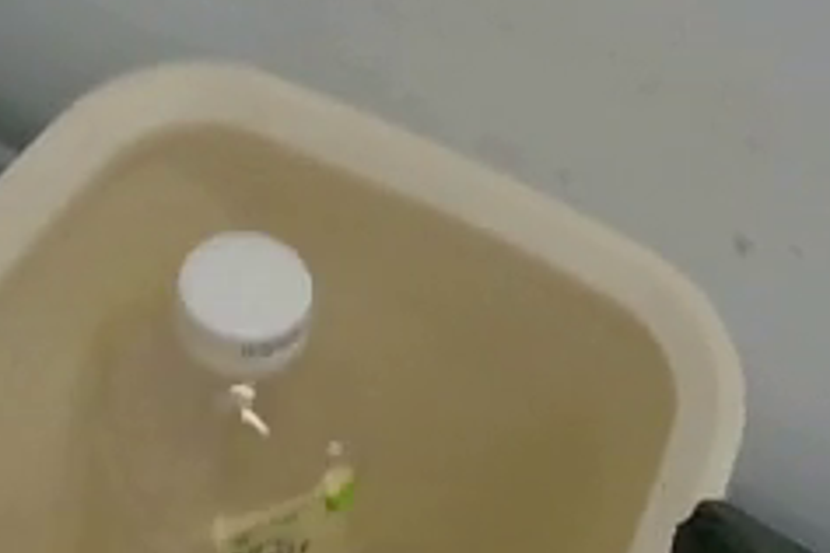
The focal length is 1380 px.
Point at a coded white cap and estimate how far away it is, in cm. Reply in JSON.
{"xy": [243, 281], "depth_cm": 39.5}
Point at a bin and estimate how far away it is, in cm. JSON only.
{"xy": [541, 383], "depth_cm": 40.7}
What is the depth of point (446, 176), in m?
0.383
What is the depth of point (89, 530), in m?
0.466
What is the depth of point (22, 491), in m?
0.407
